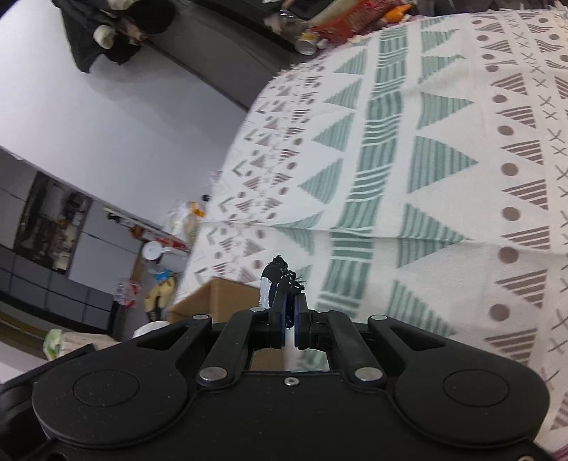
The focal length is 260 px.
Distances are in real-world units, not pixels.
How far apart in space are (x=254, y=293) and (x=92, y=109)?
1.383m

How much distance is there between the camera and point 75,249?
181.6 centimetres

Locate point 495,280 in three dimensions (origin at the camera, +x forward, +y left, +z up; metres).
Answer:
(0.159, -0.159, -0.036)

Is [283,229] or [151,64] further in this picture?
[151,64]

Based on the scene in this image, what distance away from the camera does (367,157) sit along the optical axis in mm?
307

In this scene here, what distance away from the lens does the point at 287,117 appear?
0.475 m

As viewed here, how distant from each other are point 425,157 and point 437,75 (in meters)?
0.135

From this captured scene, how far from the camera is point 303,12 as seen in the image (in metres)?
0.408

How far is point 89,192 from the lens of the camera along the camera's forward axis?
3.407ft

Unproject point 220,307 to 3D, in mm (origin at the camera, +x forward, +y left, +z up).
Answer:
(247, 69, -72)

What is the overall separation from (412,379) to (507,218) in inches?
7.70

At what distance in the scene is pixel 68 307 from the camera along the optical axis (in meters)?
2.084

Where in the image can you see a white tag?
(264,292)

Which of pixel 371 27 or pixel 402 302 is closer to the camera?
pixel 402 302

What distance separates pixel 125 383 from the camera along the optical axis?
0.045m

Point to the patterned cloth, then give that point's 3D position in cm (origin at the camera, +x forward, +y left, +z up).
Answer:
(408, 177), at (24.6, -11.8, 5.7)

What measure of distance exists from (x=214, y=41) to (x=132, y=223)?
1182 millimetres

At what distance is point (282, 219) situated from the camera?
377mm

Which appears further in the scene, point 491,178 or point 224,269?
point 224,269
